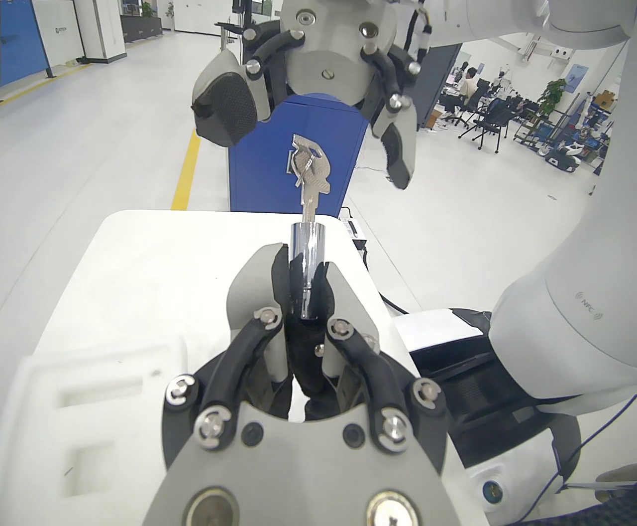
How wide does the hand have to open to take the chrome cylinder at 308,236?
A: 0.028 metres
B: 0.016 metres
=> B: 0.016 metres
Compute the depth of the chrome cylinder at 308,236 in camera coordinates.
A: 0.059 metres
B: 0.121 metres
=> B: 0.121 metres
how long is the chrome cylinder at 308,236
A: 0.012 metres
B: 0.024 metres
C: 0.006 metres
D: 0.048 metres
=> D: 0.048 metres
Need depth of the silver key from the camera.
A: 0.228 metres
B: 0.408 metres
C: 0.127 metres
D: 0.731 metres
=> C: 0.127 metres
